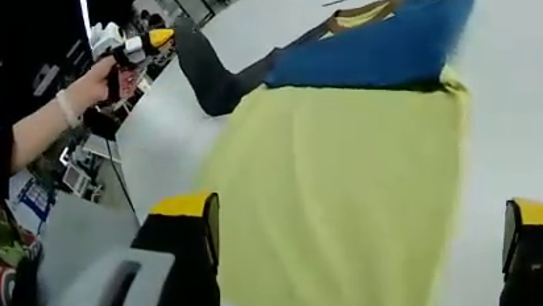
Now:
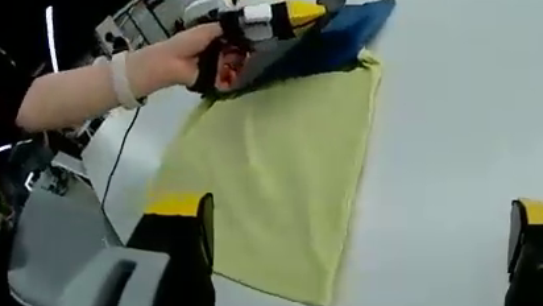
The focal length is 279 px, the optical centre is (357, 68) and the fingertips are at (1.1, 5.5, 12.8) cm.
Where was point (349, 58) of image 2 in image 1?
[431, 77]
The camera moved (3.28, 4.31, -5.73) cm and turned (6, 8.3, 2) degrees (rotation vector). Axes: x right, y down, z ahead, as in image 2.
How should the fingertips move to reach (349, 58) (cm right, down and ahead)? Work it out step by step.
In image 1: (431, 77)
Lens distortion: small
With the camera's turn undone = (431, 77) rotated by (-6, -8.3, -2) degrees = (390, 104)
Parallax in y = 104 - 58 = 46 px
Pixels from centre = 104 - 68 = 36 px
Depth = (focal length * move down - pixels from centre * move ahead) / parallax = (279 * 4.31 - 36 * (-5.73)) / 46 = (1202.49 - (-206.28)) / 46 = 1408.77 / 46 = 30.6 cm
Right of the camera = (x - centre x) * depth / focal length = (349 - 357) * 30.6 / 279 = -0.9 cm
Down from the camera = (y - centre y) * depth / focal length = (58 - 68) * 30.6 / 279 = -1.1 cm
From the fingertips = (right, down, depth) - fingertips = (-0.9, -1.1, 30.6) - (1.1, 5.5, 12.8) = (-2.0, -6.6, 17.8) cm
Would the fingertips close on that exact spot? no
